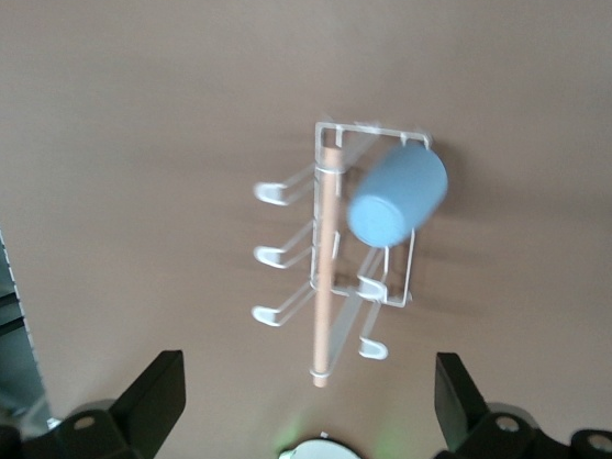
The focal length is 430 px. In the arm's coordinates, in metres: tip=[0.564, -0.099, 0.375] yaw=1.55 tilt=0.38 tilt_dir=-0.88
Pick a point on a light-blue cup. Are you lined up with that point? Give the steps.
Light-blue cup: at (394, 200)
Spot straight below the gripper: (398, 208)
Gap right in the image ~ -0.004 m
Gap up in the image ~ 0.006 m
Image right, in the arm's axes = (cos(yaw), sin(yaw)) = (cos(1.55), sin(1.55)) = (0.021, 1.000)
Image up, in the arm's axes = (-sin(yaw), cos(yaw)) = (-1.000, 0.021)
Move = gap right * image right + gap up * image up = -0.004 * (0.021, 1.000) + 0.006 * (-1.000, 0.021) = (-0.006, -0.004) m
New position = tip + move = (0.564, -0.099) + (-0.006, -0.004) = (0.558, -0.103) m
Length of the move = sqrt((-0.006)**2 + (-0.004)**2) = 0.007 m
Lined up (within 0.02 m)? 0.007 < 0.02, so yes
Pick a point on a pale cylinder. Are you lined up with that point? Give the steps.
Pale cylinder: at (331, 154)
Spot straight below the gripper: (398, 208)
Gap right in the image ~ -0.055 m
Gap up in the image ~ 0.047 m
Image right, in the arm's axes = (cos(yaw), sin(yaw)) = (cos(1.55), sin(1.55)) = (0.021, 1.000)
Image up, in the arm's axes = (-sin(yaw), cos(yaw)) = (-1.000, 0.021)
Move = gap right * image right + gap up * image up = -0.055 * (0.021, 1.000) + 0.047 * (-1.000, 0.021) = (-0.048, -0.054) m
New position = tip + move = (0.564, -0.099) + (-0.048, -0.054) = (0.516, -0.153) m
Length of the move = sqrt((-0.048)**2 + (-0.054)**2) = 0.072 m
Lined up (within 0.02 m)? 0.072 >= 0.02, so no
